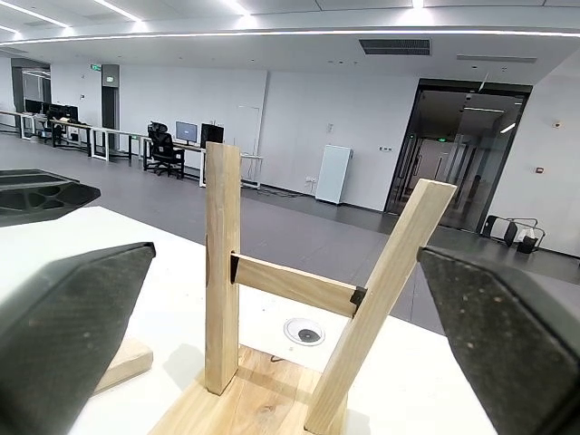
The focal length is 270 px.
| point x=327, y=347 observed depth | 35.2 cm |
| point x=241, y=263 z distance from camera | 23.1 cm |
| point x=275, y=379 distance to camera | 26.2 cm |
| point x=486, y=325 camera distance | 6.3 cm |
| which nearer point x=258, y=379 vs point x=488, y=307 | Point x=488, y=307 |
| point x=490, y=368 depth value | 6.1 cm |
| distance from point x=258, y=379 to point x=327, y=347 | 12.2 cm |
